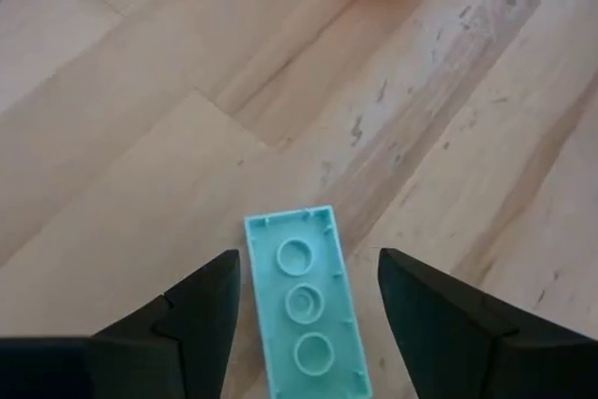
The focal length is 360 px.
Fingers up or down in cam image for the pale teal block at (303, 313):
down
